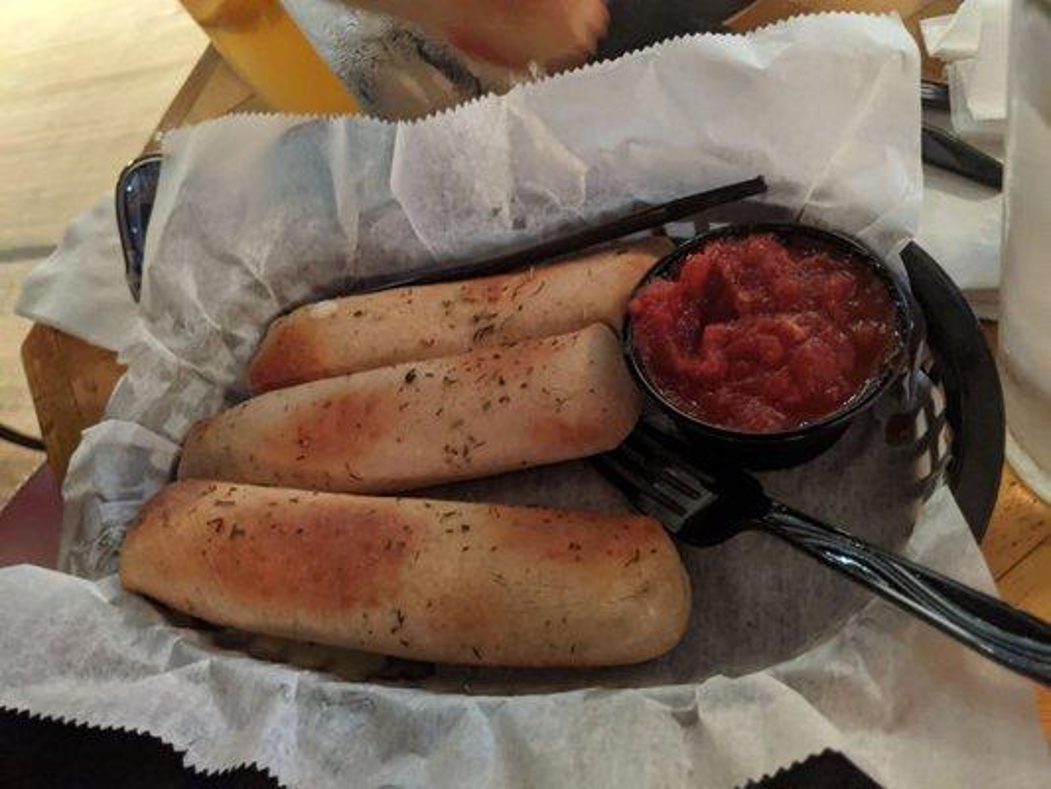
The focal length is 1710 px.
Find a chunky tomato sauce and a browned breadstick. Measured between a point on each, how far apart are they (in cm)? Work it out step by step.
Chunky tomato sauce: at (764, 332), depth ≈ 41.5 cm
Browned breadstick: at (413, 573), depth ≈ 41.3 cm
Difference in the image plane ≈ 10.3 cm
Depth difference = 41.5 - 41.3 = 0.2 cm
Distance = √(difference in the image plane² + depth difference²) = √(10.3² + 0.2²) = 10.3 cm
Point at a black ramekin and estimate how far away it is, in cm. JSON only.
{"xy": [813, 430], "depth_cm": 40.3}
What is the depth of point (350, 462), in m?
0.446
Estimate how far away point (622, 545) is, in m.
0.408
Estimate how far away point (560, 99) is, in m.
0.460
